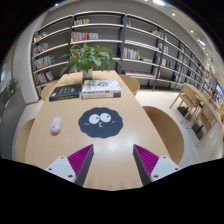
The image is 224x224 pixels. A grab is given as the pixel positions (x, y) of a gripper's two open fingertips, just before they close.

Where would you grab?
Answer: [[49, 129], [62, 129]]

